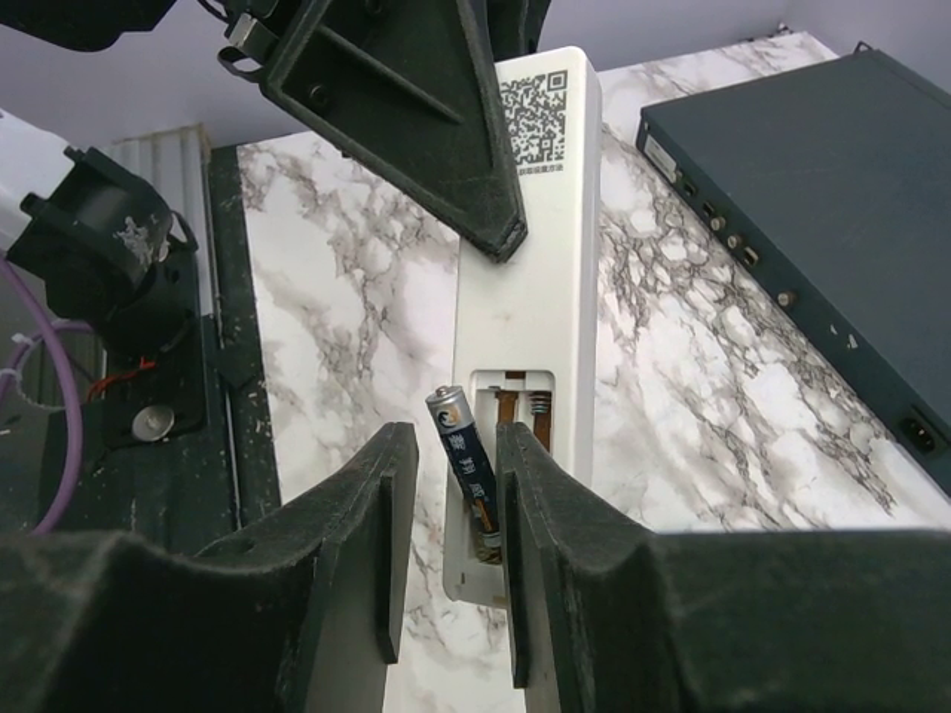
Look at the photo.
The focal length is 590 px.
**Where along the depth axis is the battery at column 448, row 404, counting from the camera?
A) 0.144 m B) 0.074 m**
A

